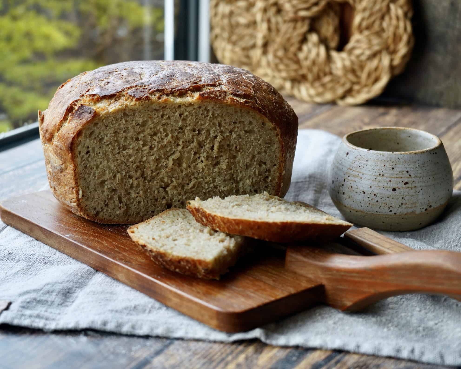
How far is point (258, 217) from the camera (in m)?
0.69
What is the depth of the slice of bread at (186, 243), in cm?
68.2
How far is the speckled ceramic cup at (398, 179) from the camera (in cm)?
74.8
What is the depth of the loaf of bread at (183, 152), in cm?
74.5
